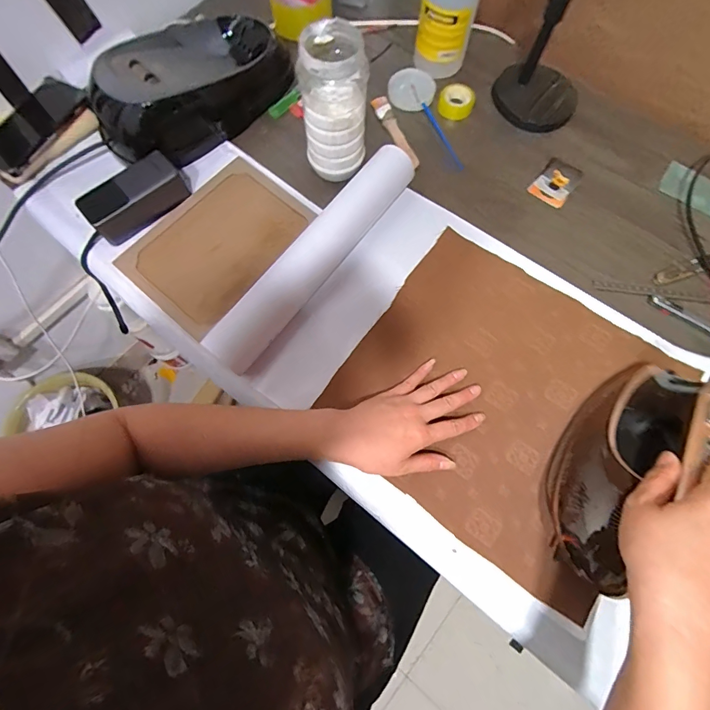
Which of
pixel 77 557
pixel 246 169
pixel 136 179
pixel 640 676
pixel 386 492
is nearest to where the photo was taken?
pixel 77 557

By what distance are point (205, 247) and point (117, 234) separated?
4.82 inches

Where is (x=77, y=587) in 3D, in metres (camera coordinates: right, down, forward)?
(-0.154, 0.129, 0.217)

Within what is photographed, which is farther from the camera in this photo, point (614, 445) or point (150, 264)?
point (150, 264)

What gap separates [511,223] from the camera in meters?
0.541

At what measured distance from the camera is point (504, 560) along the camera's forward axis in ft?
1.354

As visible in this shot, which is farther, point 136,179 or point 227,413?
point 136,179

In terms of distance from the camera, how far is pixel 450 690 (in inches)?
38.63

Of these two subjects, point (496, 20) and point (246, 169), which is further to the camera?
point (496, 20)

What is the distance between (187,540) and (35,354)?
83.7 centimetres

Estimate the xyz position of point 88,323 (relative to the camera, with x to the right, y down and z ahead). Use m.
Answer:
(-0.631, -0.077, 0.914)

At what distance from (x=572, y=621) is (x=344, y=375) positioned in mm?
339

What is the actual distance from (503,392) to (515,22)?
0.641 metres

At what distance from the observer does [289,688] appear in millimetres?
249

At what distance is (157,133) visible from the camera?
1.764 ft

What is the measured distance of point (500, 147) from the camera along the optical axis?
58.2cm

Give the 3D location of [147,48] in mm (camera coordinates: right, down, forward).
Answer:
(-283, -419, 523)

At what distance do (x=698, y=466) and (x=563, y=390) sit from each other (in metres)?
0.162

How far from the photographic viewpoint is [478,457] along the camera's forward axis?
0.445 m

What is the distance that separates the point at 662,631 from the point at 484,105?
25.59 inches

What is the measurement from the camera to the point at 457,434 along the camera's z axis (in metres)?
0.435

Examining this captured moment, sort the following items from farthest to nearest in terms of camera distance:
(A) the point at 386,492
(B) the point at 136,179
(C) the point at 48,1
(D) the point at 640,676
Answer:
(C) the point at 48,1, (B) the point at 136,179, (A) the point at 386,492, (D) the point at 640,676

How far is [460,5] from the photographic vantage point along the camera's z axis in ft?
1.700
